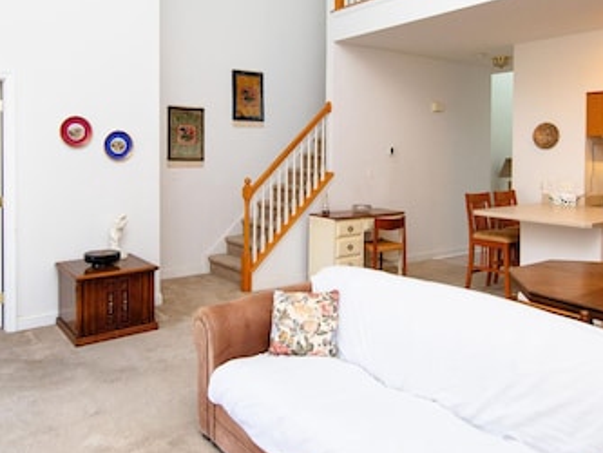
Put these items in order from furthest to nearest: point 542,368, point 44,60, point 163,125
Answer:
1. point 163,125
2. point 44,60
3. point 542,368

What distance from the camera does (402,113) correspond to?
661cm

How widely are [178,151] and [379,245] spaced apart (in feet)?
8.13

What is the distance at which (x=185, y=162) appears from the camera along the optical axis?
5.94 m

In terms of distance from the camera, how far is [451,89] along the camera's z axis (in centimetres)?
711

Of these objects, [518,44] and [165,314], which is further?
[518,44]

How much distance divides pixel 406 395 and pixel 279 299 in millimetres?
800

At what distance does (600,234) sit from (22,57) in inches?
198

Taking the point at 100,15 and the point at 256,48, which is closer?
the point at 100,15

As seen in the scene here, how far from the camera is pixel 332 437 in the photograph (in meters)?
1.94

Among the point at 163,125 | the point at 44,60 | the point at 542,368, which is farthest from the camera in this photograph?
the point at 163,125

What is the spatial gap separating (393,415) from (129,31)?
3.93m

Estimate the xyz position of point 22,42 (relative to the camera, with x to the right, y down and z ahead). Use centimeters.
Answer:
(-226, -149, 402)

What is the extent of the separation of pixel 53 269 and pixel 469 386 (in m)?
3.58

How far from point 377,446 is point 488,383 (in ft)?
1.72

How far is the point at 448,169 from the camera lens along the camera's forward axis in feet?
24.0

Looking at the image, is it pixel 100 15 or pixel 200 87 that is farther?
pixel 200 87

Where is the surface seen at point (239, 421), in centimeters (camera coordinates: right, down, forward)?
(-27, 82, 234)

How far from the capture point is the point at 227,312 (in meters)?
2.67

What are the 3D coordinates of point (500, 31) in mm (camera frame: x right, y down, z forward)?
(2028, -1999, 5196)

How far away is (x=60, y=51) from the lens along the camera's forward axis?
4184mm

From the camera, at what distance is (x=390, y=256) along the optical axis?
6.46 meters

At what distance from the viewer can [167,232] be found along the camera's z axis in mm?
5911
